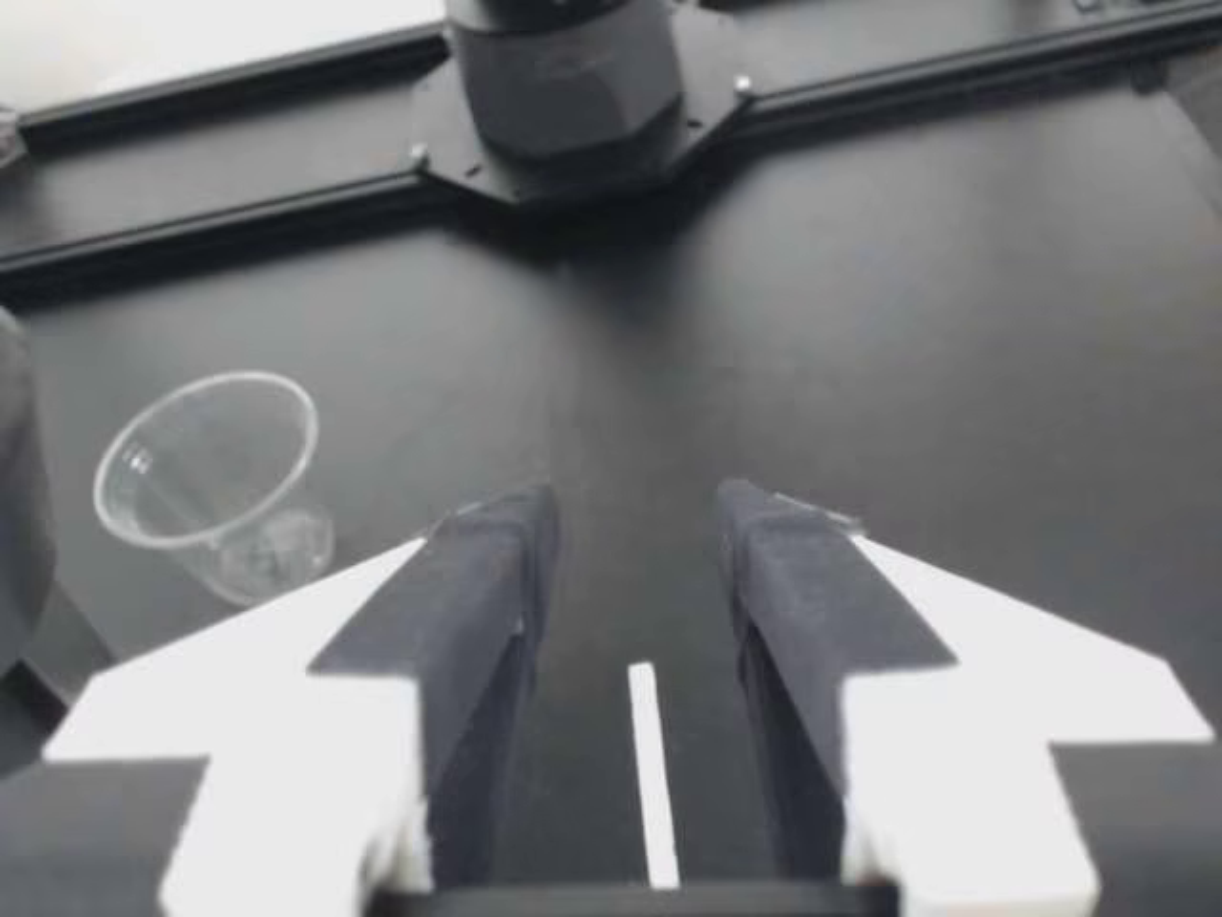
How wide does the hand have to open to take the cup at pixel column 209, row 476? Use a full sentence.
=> Side to side, the width of the cup at pixel column 209, row 476 is about 8 centimetres.
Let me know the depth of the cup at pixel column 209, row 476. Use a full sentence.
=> The distance from the camera to the cup at pixel column 209, row 476 is 54 centimetres.
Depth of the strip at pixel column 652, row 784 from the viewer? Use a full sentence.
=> In this image, the depth of the strip at pixel column 652, row 784 is roughly 44 centimetres.
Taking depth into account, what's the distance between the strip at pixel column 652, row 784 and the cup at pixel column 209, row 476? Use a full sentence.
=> The vector from the strip at pixel column 652, row 784 to the cup at pixel column 209, row 476 has a length of 25 centimetres.
